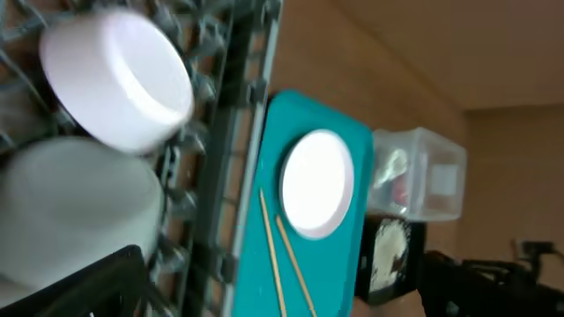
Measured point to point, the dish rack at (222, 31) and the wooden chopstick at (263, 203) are twenty-five centimetres apart.
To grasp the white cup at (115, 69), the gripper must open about ten centimetres.
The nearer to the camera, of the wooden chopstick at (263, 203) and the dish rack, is the dish rack.
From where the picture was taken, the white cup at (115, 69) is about twenty centimetres away.
